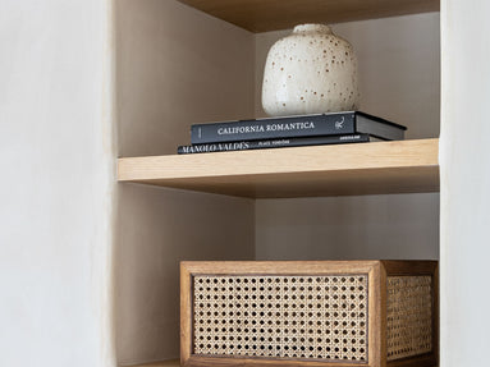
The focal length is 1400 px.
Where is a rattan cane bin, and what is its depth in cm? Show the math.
Pixel: (308, 316)
Endpoints: (181, 316), (436, 316)
Apparent size = 436 - 181 = 255 px
Physical size: about 40.6 cm
Distance = focal length * physical size / apparent size = 1400 * 40.6 / 255 = 222.9 cm
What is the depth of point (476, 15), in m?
1.972
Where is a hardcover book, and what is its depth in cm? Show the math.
Pixel: (298, 128)
Endpoints: (191, 131), (406, 128)
Apparent size = sqrt((406 - 191)^2 + (131 - 128)^2) = 215 px
Physical size: about 33.1 cm
Distance = focal length * physical size / apparent size = 1400 * 33.1 / 215 = 215.5 cm
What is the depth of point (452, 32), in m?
1.988
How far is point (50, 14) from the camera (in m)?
2.319
